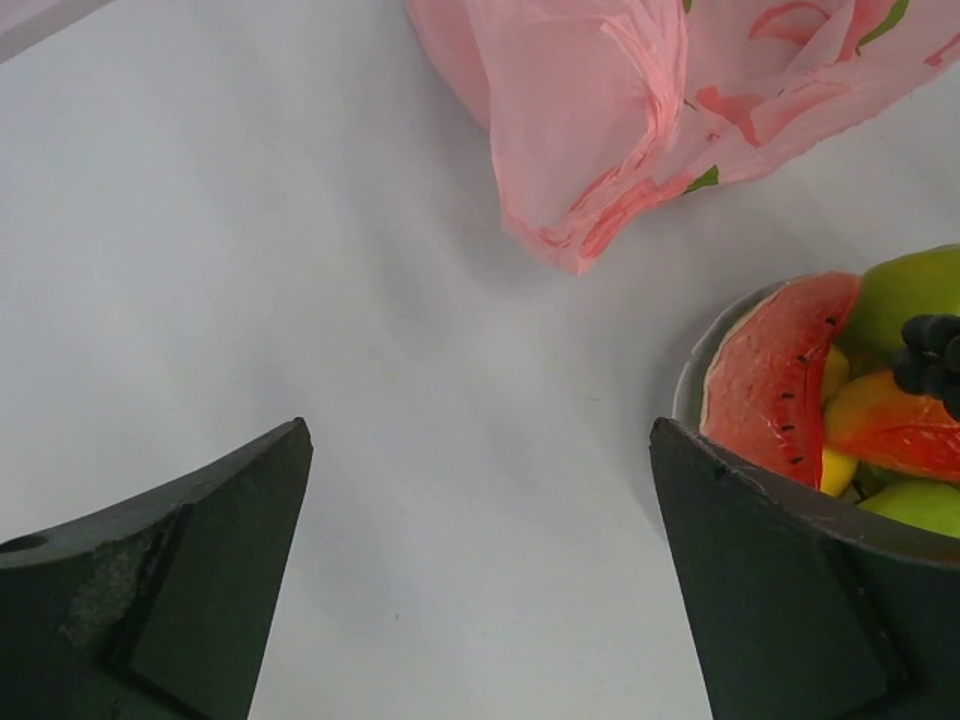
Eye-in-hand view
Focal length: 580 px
How far am I from the bag at (618, 105), measured at the fingertips? ~4.9 in
How much reach is still needed along the approach axis to get level with the watermelon slice at (765, 375)? ~4.5 in
How far must the arm move sideways so the gripper is aligned with the watermelon slice at (765, 375)? 6.3 in right
Give the lateral move that would center the gripper on the green pear-shaped fruit at (918, 284). 9.3 in right
